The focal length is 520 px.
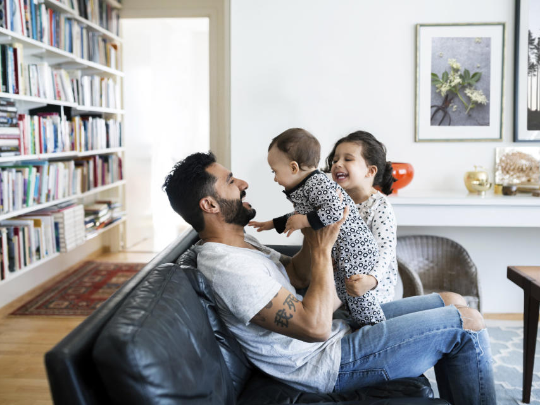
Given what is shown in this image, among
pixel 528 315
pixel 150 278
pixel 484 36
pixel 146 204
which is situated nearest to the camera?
pixel 150 278

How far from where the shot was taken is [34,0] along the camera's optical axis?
11.8 ft

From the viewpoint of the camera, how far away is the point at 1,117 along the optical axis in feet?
10.3

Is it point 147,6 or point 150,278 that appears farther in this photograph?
point 147,6

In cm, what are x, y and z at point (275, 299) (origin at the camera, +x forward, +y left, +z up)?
(137, -1, -25)

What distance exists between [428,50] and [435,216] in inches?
41.7

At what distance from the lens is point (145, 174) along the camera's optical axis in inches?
235

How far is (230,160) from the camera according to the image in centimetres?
335

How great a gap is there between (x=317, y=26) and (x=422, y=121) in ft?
2.91

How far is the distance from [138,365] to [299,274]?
3.36ft

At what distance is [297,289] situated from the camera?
1.98m

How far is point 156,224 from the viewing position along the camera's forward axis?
6.09 meters

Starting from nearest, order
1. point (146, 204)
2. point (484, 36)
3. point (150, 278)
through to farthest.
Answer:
point (150, 278), point (484, 36), point (146, 204)

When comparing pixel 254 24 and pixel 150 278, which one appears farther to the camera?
pixel 254 24

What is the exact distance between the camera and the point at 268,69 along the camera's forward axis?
3252 millimetres

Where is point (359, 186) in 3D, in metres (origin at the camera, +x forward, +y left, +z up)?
(2.09, -0.36, 0.06)

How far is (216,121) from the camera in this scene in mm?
5170

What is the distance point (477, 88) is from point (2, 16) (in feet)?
9.74

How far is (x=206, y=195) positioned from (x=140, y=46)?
15.3ft

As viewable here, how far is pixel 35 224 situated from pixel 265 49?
2038mm

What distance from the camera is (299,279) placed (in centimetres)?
191

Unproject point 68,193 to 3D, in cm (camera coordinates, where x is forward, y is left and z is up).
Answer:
(417, 163, 7)
